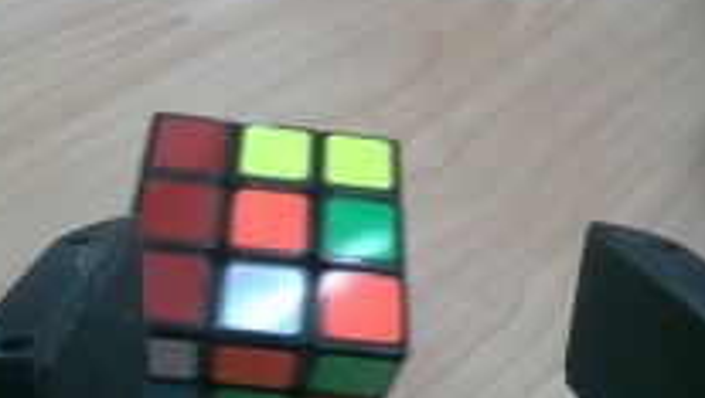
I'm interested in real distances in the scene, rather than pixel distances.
Query: I'd like to know the distance between the spot at 280,79 and the spot at 699,103.
Result: 15.9 centimetres
Query: Is the spot at 498,76 at less than 10 centimetres from the camera?
Result: no
Query: what is distance of the spot at 45,379 to the camera
Result: 6.6 centimetres
